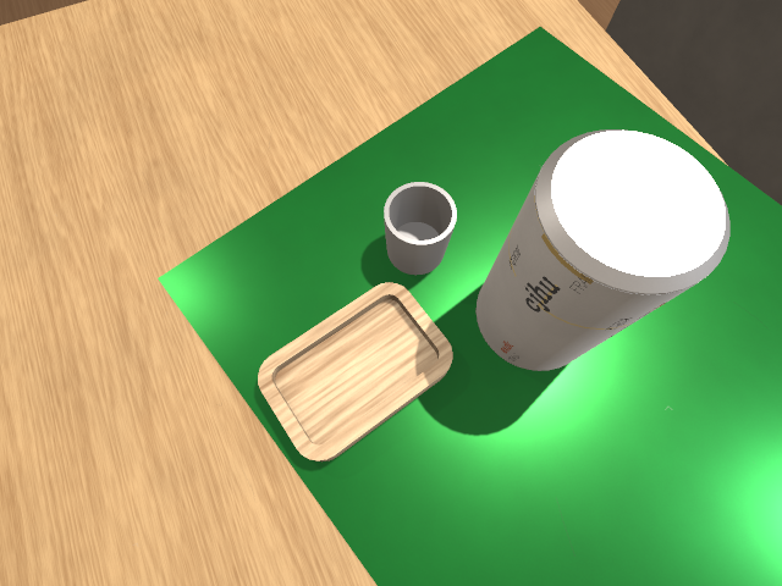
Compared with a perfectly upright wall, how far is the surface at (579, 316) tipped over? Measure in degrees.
0°
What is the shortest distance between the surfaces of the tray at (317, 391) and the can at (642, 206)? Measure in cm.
2.2 centimeters
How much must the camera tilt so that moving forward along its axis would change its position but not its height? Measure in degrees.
68°
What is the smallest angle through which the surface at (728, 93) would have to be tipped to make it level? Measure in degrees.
90°
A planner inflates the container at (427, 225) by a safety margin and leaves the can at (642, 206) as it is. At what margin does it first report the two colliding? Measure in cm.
2.7 centimeters
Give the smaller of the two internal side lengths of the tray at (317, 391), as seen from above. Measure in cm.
4.7 centimeters
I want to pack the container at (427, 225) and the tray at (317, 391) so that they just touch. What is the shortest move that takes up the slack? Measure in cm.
1.4 centimeters
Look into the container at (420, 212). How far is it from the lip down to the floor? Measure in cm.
3.6 centimeters
